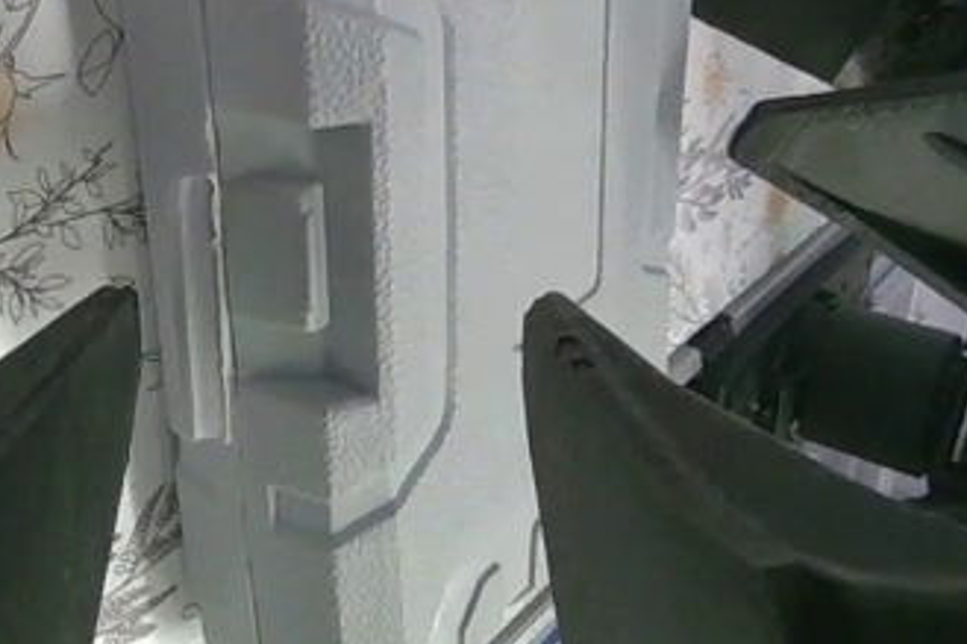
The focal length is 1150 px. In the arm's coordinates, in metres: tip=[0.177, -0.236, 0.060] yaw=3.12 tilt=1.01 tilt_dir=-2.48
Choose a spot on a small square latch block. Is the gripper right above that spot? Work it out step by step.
Small square latch block: at (263, 263)
Spot straight below the gripper: (73, 226)
Offset right in the picture: about 0.012 m
Offset up in the picture: about -0.003 m
Picture right, in the arm's axes = (cos(yaw), sin(yaw)) = (cos(3.12), sin(3.12)) = (-1.000, 0.022)
Picture up, in the arm's axes = (-sin(yaw), cos(yaw)) = (-0.022, -1.000)
Move = offset right * picture right + offset up * picture up = 0.012 * (-1.000, 0.022) + (-0.003) * (-0.022, -1.000) = (-0.012, 0.003) m
New position = tip + move = (0.177, -0.236) + (-0.012, 0.003) = (0.165, -0.233) m
Length of the move = sqrt((-0.012)^2 + 0.003^2) = 0.012 m
Lined up (within 0.02 m)? 0.012 < 0.02, so yes
